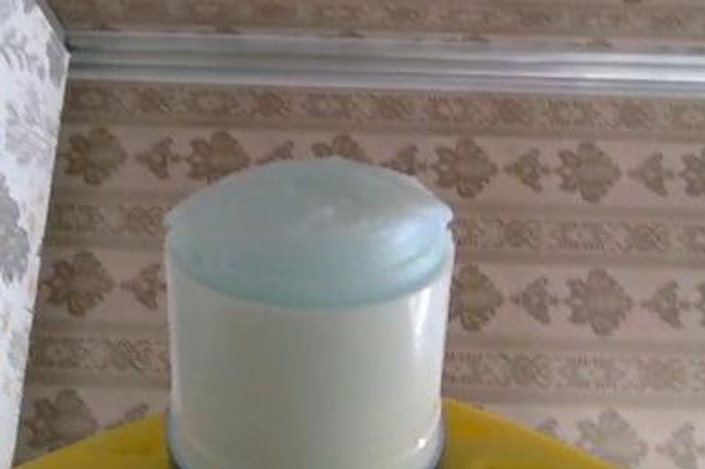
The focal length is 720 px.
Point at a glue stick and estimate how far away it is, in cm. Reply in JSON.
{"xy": [309, 268], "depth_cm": 5.0}
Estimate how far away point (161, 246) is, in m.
0.765
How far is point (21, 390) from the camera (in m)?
0.653
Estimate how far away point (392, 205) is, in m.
0.054
